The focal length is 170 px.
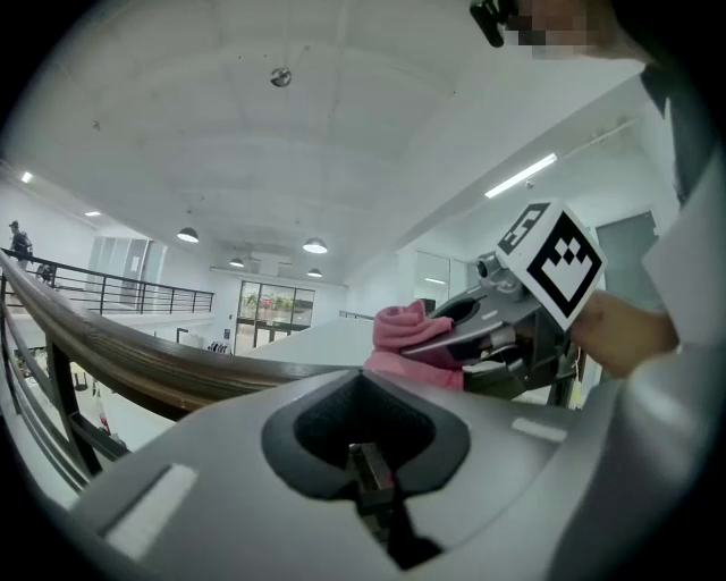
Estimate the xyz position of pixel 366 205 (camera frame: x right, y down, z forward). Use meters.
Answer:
(0.151, -1.824, 3.550)

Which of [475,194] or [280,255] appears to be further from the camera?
[280,255]

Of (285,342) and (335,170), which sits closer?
(285,342)

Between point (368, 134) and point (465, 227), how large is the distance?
2.648m

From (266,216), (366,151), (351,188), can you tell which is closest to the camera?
(366,151)

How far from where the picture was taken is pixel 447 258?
3.112 metres

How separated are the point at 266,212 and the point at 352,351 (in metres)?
4.108

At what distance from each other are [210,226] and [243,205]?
5.678 ft

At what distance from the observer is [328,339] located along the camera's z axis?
1.504m

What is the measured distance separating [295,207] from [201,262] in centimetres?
419.2

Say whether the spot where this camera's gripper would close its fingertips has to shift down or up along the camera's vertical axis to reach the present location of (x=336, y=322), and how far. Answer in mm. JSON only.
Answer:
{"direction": "down", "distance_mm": 255}

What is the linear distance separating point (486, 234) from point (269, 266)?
5869 millimetres

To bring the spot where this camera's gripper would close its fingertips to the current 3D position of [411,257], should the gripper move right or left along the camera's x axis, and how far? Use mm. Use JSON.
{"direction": "right", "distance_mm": 846}

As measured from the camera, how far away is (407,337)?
16.5cm

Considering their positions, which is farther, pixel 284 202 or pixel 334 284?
pixel 334 284

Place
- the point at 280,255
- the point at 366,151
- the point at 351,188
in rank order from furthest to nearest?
the point at 280,255, the point at 351,188, the point at 366,151

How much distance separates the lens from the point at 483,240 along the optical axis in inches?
110.39

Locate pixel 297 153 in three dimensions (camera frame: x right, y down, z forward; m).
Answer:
(-0.995, -2.169, 2.248)

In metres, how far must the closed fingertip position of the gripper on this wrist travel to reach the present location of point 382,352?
0.067

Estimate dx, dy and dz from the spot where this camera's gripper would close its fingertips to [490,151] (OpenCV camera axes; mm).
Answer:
(863, -974, 687)

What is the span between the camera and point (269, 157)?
7.408 ft

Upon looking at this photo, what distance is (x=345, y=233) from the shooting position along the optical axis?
183.18 inches

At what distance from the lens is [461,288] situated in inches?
123.03

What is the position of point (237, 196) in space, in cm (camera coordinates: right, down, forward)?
(-279.1, -211.0, 316.6)

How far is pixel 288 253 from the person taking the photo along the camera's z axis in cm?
564.6

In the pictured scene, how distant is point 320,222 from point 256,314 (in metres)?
4.458

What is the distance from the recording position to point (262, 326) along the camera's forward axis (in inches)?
242.48
